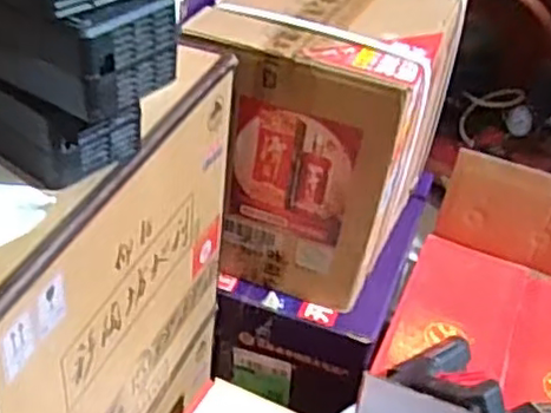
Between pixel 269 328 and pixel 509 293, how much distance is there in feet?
1.080

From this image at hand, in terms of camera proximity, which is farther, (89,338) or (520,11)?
(520,11)

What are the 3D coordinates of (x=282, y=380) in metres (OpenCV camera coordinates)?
(0.009, 0.214, 0.898)

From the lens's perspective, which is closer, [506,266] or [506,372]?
[506,372]

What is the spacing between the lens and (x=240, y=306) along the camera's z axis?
33.45 inches

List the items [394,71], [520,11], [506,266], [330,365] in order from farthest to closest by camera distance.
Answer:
[520,11], [506,266], [330,365], [394,71]

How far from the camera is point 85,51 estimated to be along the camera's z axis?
0.420 meters

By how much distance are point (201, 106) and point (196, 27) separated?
0.494ft

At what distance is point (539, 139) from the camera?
1.352 m

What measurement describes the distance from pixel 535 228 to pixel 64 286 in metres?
0.693

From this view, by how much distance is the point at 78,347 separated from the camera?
0.526 metres

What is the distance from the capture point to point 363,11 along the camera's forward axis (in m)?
0.786

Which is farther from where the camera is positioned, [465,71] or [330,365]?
[465,71]

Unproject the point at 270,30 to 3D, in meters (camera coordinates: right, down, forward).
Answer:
(-0.005, -0.171, 0.740)

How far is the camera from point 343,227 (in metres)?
0.776

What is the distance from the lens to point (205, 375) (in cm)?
86.6

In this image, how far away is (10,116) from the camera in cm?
48.4

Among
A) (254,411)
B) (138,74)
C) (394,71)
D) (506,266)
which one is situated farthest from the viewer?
(506,266)

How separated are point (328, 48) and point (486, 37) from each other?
81.1 cm

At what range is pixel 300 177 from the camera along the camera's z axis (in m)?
0.763

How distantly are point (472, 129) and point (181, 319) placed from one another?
855 millimetres

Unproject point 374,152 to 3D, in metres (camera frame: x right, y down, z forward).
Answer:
(0.093, -0.050, 0.716)

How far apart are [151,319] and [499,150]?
0.918 metres
